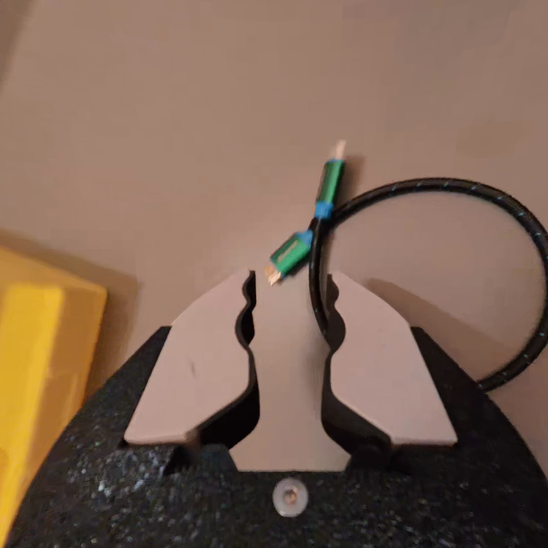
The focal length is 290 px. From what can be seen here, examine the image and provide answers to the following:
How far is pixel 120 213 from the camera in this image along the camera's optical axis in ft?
0.84

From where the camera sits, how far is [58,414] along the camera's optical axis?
0.22 metres

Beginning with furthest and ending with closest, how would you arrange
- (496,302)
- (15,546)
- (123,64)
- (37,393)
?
(123,64) > (37,393) > (496,302) > (15,546)

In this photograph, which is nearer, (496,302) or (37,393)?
(496,302)

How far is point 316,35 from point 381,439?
241mm

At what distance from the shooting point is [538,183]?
15.2cm

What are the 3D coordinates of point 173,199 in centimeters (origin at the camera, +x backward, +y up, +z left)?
(-23.7, 5.5, 7.6)

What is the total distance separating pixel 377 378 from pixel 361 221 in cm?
13.1

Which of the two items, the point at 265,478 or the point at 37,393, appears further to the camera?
the point at 37,393

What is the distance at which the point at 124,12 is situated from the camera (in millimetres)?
266

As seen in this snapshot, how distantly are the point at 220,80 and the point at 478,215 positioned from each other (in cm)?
19.9

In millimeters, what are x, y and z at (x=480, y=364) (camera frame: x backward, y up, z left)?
(-153, -53, -119)

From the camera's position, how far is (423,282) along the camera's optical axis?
0.551 feet

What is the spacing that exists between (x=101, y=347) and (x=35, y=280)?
80mm

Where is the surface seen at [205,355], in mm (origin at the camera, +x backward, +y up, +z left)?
(-81, -24, 19)

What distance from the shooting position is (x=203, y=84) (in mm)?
234

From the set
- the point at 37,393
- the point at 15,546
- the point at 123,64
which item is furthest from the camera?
the point at 123,64

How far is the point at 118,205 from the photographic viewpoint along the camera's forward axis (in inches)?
10.08

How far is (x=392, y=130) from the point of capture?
18.2 centimetres

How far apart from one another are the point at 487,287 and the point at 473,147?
80mm

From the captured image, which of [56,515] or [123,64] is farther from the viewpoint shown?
[123,64]

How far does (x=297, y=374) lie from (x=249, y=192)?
0.433 feet

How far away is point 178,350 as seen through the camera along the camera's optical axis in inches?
3.29
